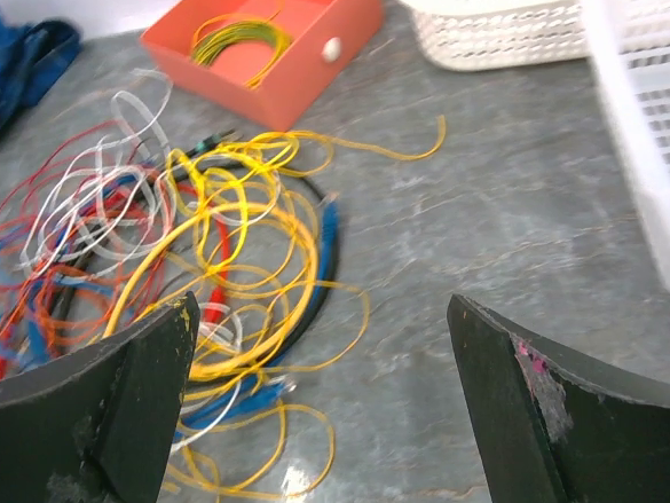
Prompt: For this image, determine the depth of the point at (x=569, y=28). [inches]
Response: 14.3 inches.

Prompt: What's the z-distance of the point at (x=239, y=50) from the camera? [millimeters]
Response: 521 millimeters.

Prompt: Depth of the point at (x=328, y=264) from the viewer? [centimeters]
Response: 35.7 centimeters.

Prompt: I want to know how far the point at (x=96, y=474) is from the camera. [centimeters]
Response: 8.5 centimeters.

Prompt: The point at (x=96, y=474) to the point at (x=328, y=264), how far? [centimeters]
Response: 27.7 centimeters.

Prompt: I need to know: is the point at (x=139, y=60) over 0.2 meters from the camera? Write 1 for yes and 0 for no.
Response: 1

